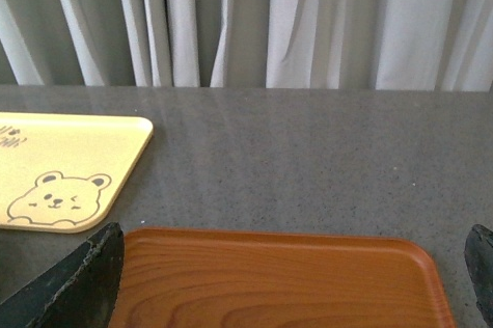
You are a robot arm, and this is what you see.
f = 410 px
(1) how far from the wooden tray located at (220, 308) are the gripper tips right now
Solution: roughly 0.278 m
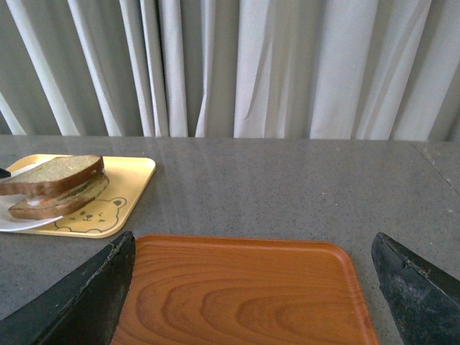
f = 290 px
(2) how far from the wooden tray located at (202, 290) are the gripper tips right now
Solution: roughly 0.279 m
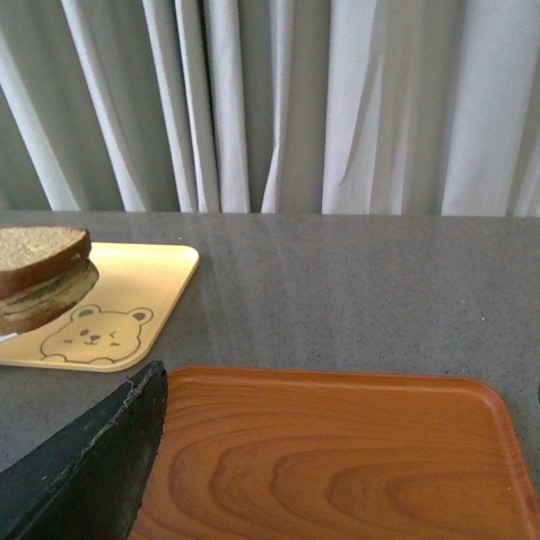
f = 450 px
(3) how far from the wooden tray located at (272, 454) are the gripper tips right now
Solution: roughly 0.278 m
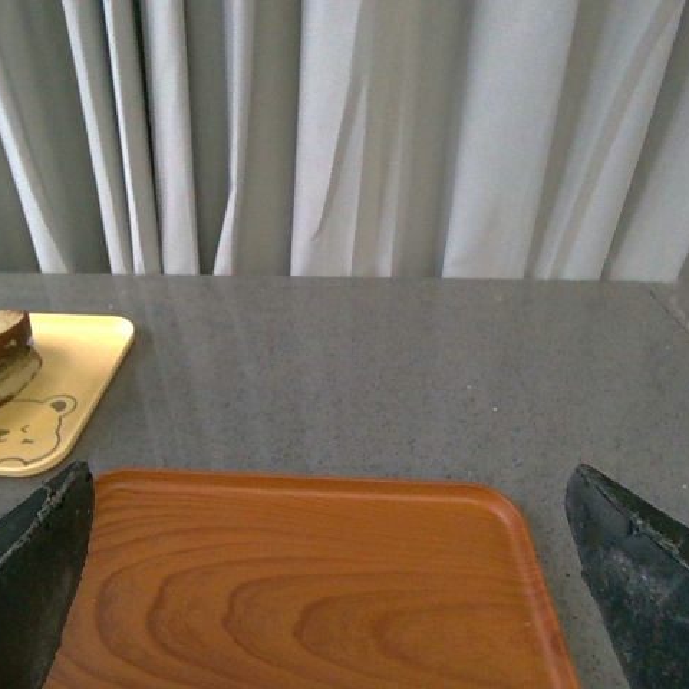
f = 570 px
(4) how far from the wooden tray located at (227, 580) are the gripper tips right now
Solution: roughly 0.280 m
